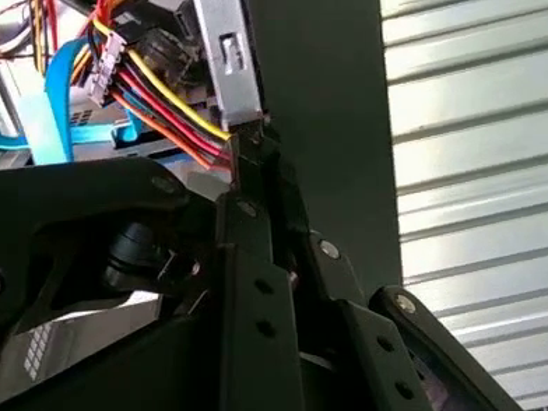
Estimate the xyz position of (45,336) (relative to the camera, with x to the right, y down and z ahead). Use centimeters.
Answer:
(-11.9, 6.8, 27.6)

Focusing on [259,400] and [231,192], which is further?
[231,192]

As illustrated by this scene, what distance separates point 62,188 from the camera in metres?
0.092

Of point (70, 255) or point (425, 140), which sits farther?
point (425, 140)

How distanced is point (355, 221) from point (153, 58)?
0.411ft

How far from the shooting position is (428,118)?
368 millimetres

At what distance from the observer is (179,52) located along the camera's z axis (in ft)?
0.830

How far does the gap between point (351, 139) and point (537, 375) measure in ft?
1.368

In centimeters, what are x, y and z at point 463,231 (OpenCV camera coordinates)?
(13.7, 1.9, 41.6)

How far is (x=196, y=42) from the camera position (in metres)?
0.252

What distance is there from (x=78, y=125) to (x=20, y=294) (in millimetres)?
207

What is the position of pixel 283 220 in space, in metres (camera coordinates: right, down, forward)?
(0.002, 0.004, 0.134)

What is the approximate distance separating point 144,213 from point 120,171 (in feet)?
0.034

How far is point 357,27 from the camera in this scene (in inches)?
6.16

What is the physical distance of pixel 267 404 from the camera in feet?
0.231

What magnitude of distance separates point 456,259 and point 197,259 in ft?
1.150

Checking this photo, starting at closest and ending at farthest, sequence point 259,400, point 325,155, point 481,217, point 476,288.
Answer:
point 259,400
point 325,155
point 481,217
point 476,288

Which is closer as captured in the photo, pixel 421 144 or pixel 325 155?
pixel 325 155

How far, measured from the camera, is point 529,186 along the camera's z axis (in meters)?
0.404

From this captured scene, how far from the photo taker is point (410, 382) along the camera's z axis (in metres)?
0.091

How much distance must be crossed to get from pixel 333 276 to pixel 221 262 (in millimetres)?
33

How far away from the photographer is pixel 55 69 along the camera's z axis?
155 millimetres

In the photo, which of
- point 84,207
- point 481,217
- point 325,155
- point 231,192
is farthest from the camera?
point 481,217
